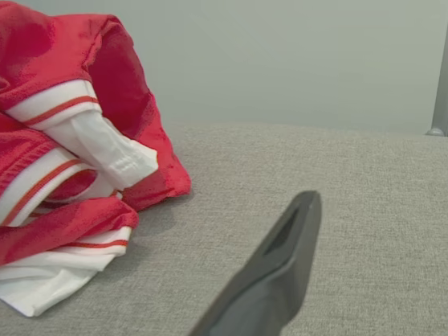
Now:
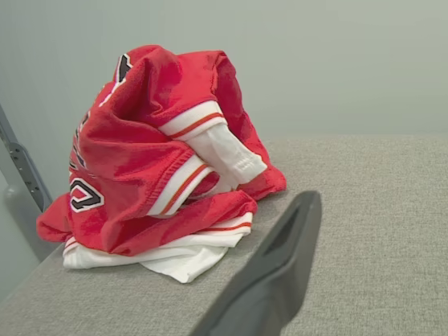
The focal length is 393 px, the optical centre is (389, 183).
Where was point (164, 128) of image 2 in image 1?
[14, 111]
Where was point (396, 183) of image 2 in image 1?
[327, 193]
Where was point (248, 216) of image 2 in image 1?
[124, 231]
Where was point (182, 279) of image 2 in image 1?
[27, 311]
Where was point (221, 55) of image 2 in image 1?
[111, 21]
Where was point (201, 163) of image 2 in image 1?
[67, 159]
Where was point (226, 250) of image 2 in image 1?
[92, 274]
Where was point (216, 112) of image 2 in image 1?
[86, 95]
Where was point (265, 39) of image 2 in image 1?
[204, 7]
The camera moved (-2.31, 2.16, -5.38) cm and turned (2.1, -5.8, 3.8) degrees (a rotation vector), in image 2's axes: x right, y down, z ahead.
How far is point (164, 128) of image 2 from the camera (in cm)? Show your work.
Same point in image 1: (14, 111)
Lens distortion: too large to triangulate
Estimated depth ≈ 27.5 cm
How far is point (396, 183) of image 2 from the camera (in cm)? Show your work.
Same point in image 1: (327, 193)
Lens distortion: small
Corrected for the turn = (327, 193) rotated by (-2.1, 5.8, -3.8) degrees = (368, 210)
Shift in x = 368 - 396 = -28 px
Pixels from centre = 368 - 389 = -21 px
Depth = (focal length * move right - pixels from centre * move ahead) / shift = (393 * (-2.31) - (-21) * (-5.38)) / (-28) = (-907.83 - 112.98) / (-28) = -1020.81 / (-28) = 36.5 cm
